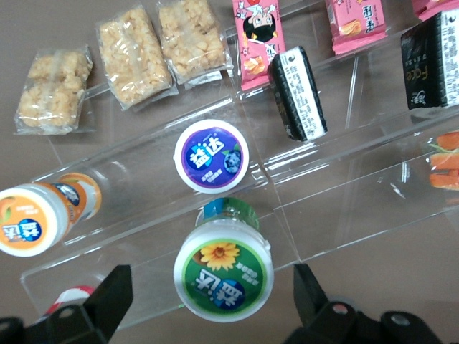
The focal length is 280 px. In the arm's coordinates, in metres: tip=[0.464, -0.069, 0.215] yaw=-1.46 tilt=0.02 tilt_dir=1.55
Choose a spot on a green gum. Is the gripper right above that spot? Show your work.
Green gum: pixel (222, 269)
Where the gripper would land: (215, 267)
Offset right in the picture ≈ 0.004 m
Offset up in the picture ≈ 0.003 m
Picture right, in the arm's axes = (cos(yaw), sin(yaw)) = (cos(-1.46), sin(-1.46)) = (0.111, -0.994)
Picture up, in the arm's axes = (-sin(yaw), cos(yaw)) = (0.994, 0.111)
Move = offset right · picture right + offset up · picture up = 0.004 · (0.111, -0.994) + 0.003 · (0.994, 0.111) = (0.003, -0.004) m
New position = tip + move = (0.464, -0.069) + (0.003, -0.004) = (0.467, -0.073) m
Distance to move = √(0.003² + (-0.004)²) = 0.005 m
Lined up (within 0.02 m)? 0.005 < 0.02, so yes
